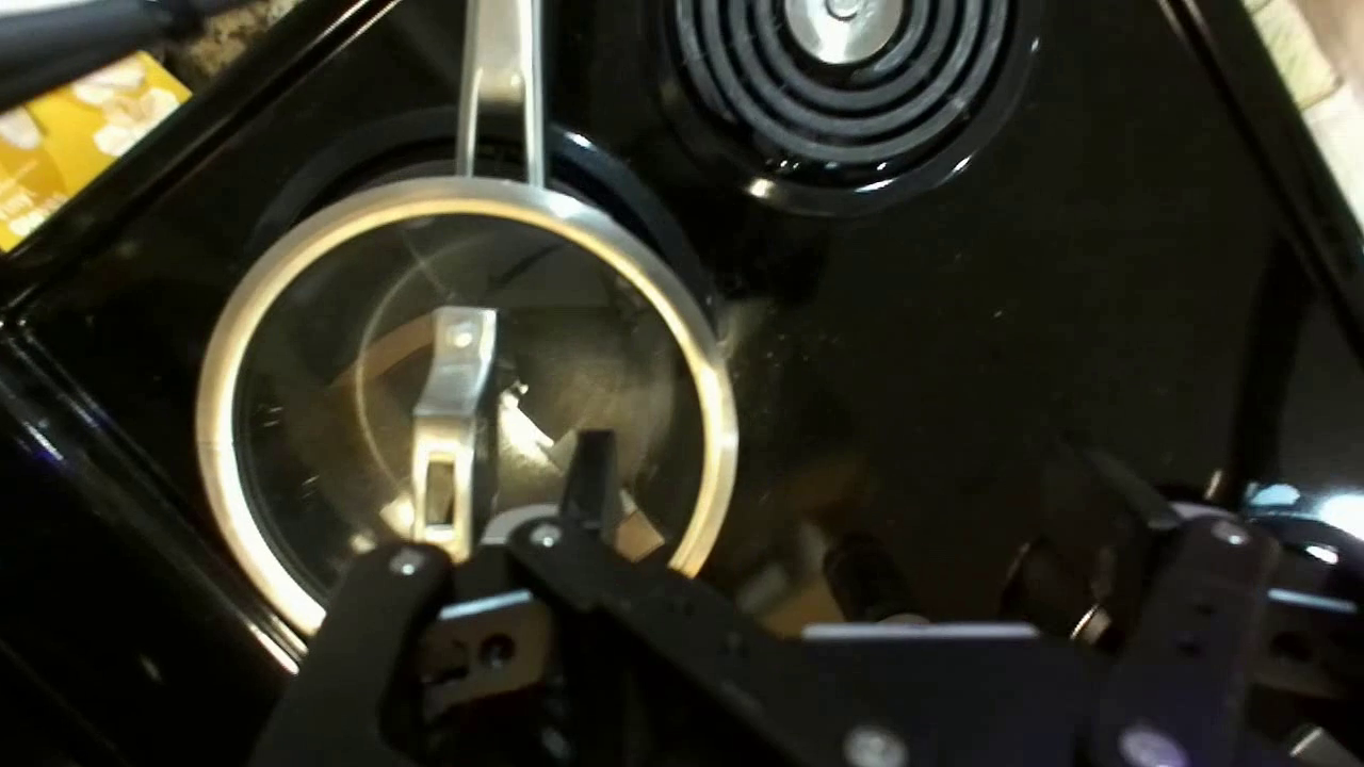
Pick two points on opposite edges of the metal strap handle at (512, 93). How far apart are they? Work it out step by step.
Actual size ≈ 2.7 cm
Opposite edges: (460, 93), (542, 93)
Apparent size = 542 − 460 = 82 px
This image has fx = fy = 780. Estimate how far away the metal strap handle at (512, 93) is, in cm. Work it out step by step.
Distance = focal length × actual size / apparent size = 780 × 2.7 / 82 = 25.7 cm
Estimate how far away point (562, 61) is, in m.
0.360
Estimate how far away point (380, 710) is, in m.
0.083
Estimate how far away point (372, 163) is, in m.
0.364
